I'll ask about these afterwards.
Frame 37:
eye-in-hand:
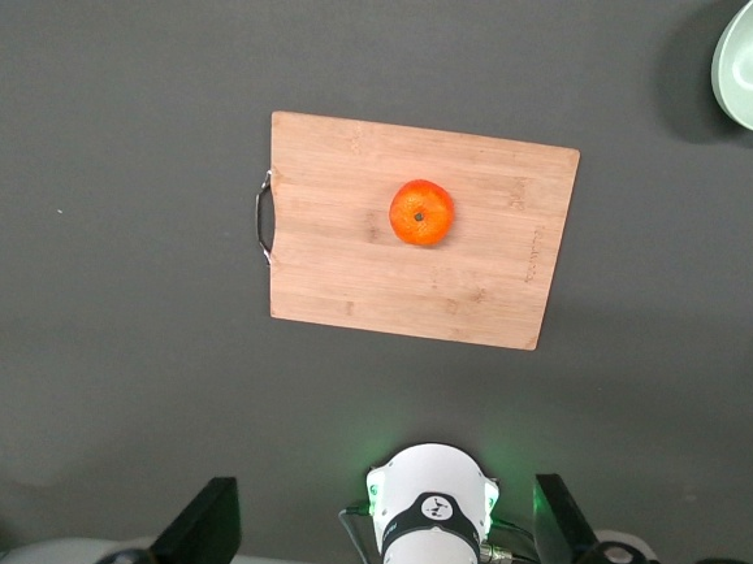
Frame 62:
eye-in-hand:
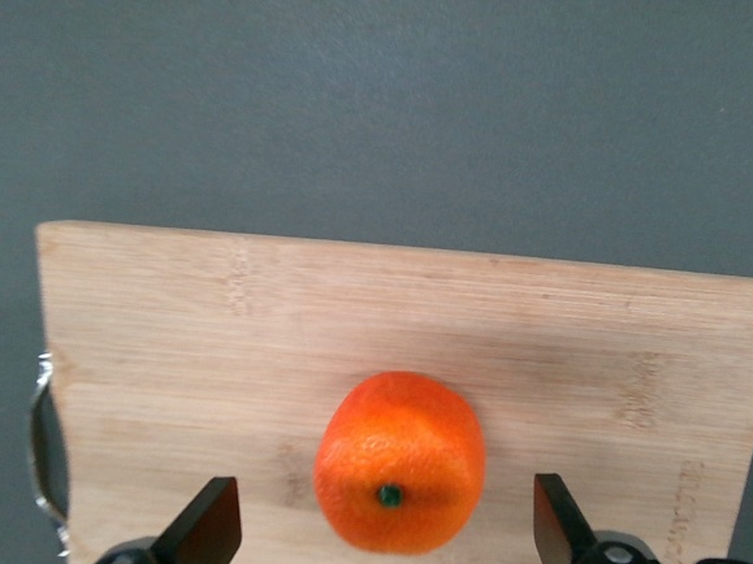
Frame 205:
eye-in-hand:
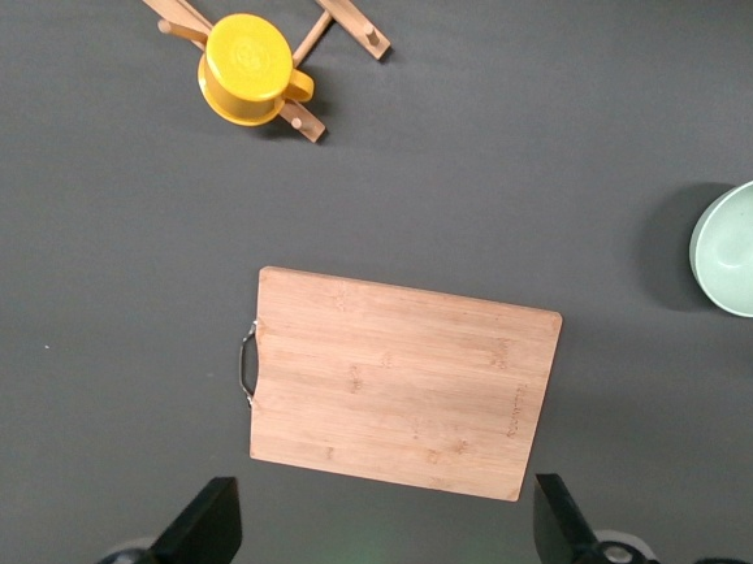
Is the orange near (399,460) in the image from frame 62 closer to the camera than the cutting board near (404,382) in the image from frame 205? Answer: yes
